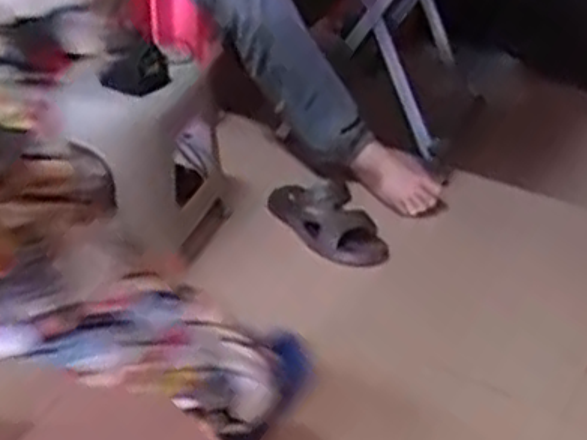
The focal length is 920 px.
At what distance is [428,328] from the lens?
5.321 ft

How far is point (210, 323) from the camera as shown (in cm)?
96.1

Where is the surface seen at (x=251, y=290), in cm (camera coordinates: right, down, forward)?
(-8.2, 13.8, 180.3)

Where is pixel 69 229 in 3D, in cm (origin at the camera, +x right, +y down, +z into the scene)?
(-19.5, 0.8, 81.2)

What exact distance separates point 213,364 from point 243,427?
8.6 centimetres

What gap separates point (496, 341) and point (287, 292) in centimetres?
40.6

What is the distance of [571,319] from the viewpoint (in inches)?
60.72

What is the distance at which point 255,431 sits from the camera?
1.006 metres

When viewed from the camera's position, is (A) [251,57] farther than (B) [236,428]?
Yes

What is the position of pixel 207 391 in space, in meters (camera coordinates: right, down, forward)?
(-0.095, 0.190, 1.026)

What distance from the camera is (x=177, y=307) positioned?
2.969 ft

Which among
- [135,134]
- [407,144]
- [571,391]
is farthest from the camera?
[407,144]

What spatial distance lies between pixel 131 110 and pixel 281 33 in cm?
37.0

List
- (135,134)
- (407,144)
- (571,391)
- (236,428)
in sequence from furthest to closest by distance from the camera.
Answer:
(407,144), (571,391), (135,134), (236,428)

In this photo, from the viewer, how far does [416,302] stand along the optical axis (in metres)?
1.632

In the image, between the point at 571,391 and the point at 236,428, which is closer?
the point at 236,428

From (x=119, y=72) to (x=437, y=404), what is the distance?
0.773 m

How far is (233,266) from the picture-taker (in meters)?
1.800

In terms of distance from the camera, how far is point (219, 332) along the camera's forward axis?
0.969m

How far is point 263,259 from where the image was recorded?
1.777 metres

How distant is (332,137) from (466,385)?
498mm

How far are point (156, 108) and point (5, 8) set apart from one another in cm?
72.3
